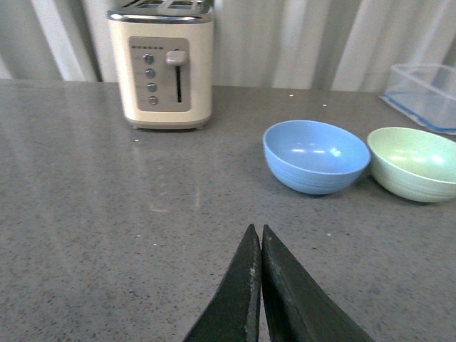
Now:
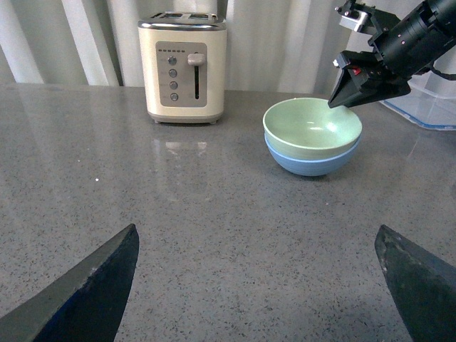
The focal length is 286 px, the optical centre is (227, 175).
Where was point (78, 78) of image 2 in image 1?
[51, 72]
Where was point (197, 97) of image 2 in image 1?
[179, 101]
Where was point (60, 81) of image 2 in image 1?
[30, 76]
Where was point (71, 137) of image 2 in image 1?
[35, 148]
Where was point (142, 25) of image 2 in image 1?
[112, 16]
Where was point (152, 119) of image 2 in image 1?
[129, 124]
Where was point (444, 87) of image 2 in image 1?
[455, 86]
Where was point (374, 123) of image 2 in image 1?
[378, 125]
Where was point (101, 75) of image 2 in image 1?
[75, 69]
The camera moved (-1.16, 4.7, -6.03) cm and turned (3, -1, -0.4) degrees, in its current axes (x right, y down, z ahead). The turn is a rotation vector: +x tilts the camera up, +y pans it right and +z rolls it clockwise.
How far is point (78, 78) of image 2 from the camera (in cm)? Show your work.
Match in image 1: (51, 72)
Lens distortion: small
With the camera's turn undone = (51, 72) rotated by (-3, 1, 0.4) degrees = (61, 88)
Disparity in x = 61 - 78 = -17 px
Pixels from centre = 61 - 227 = -166 px
Depth = (focal length · move right - pixels from centre · move ahead) / disparity = (286 · (-1.16) - (-166) · (-6.03)) / (-17) = (-331.76 - 1000.98) / (-17) = -1332.74 / (-17) = 78.4 cm
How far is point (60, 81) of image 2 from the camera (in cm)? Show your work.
Match in image 1: (30, 76)
Lens distortion: small
With the camera's turn undone = (30, 76) rotated by (-3, 1, 0.4) degrees = (41, 92)
Disparity in x = 41 - 60 = -19 px
Pixels from centre = 41 - 227 = -186 px
Depth = (focal length · move right - pixels from centre · move ahead) / disparity = (286 · (-1.16) - (-186) · (-6.03)) / (-19) = (-331.76 - 1121.58) / (-19) = -1453.34 / (-19) = 76.5 cm
